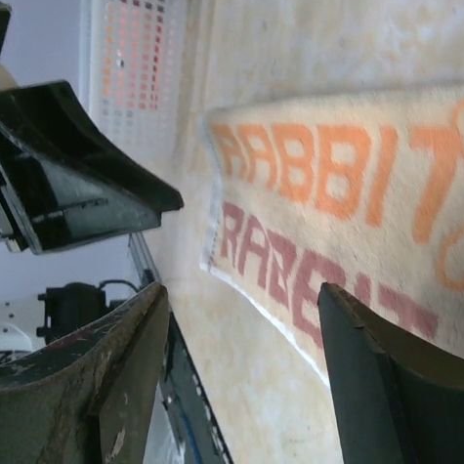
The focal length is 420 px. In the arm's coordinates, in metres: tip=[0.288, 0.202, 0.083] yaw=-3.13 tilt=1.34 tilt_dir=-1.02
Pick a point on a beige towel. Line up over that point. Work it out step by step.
Beige towel: pixel (382, 195)
Spot straight below the gripper: (372, 289)
Offset right in the picture: about 0.008 m
Offset up in the picture: about 0.038 m
Picture right, in the arm's axes = (cos(yaw), sin(yaw)) = (cos(-3.13), sin(-3.13)) = (-1.000, -0.012)
Picture up, in the arm's axes = (-sin(yaw), cos(yaw)) = (0.012, -1.000)
Move = offset right * picture right + offset up * picture up = 0.008 * (-1.000, -0.012) + 0.038 * (0.012, -1.000) = (-0.008, -0.038) m
Target = tip + move = (0.288, 0.202) + (-0.008, -0.038) = (0.280, 0.164) m
Length of the move = sqrt((-0.008)^2 + (-0.038)^2) = 0.039 m
Lined up already (within 0.02 m)? 0.039 >= 0.02, so no
